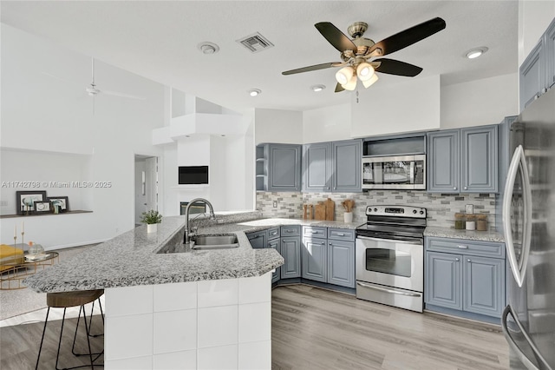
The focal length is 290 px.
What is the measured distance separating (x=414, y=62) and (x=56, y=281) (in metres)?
3.44

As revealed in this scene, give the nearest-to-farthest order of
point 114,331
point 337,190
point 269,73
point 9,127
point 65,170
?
1. point 114,331
2. point 269,73
3. point 337,190
4. point 9,127
5. point 65,170

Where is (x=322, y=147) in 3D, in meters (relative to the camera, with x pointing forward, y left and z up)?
(4.42, -0.69, 0.58)

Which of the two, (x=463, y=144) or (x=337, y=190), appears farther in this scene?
(x=337, y=190)

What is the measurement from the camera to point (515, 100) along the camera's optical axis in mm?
3324

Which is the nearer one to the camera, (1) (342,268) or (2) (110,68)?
(1) (342,268)

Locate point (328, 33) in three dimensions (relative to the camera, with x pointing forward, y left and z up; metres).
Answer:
(1.83, -0.32, 0.97)

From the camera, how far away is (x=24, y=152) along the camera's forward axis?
6094mm

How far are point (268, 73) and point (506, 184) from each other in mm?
2613

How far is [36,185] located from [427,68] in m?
7.71

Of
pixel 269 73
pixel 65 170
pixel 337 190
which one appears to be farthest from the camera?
pixel 65 170

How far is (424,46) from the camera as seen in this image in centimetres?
268

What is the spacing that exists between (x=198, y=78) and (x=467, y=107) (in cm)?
334

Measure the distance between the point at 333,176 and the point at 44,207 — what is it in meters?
6.26

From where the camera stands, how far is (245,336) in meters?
1.50

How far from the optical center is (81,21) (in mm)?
2170

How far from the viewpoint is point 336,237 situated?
3883 millimetres

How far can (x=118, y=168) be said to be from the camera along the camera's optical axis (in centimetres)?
732

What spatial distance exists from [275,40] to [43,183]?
6.59 m

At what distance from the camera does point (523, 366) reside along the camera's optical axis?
1324 millimetres

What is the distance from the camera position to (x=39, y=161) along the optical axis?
636 centimetres

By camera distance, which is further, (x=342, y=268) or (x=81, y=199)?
(x=81, y=199)

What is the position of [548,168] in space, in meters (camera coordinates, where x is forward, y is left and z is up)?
(1.08, -1.02, 0.06)
